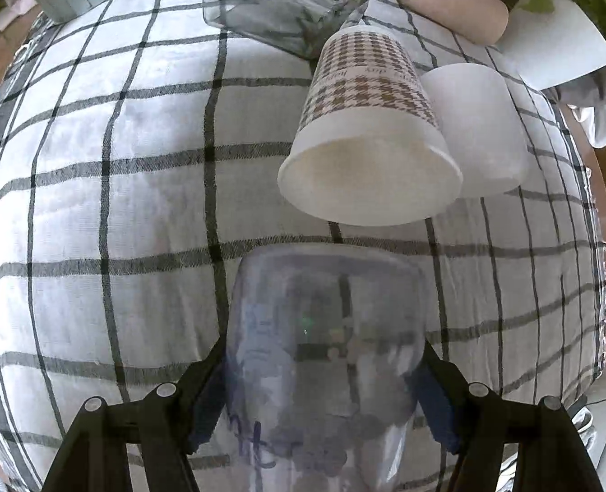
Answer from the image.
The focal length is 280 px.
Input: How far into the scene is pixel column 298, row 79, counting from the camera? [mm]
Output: Roughly 150mm.
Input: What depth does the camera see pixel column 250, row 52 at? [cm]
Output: Roughly 14.7cm.
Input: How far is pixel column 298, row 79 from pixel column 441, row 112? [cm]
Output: Roughly 8.7cm.
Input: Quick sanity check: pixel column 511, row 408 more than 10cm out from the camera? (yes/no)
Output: No.
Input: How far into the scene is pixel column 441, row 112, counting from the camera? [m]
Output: Roughly 0.114m.
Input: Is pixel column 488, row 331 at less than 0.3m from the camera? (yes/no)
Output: Yes.
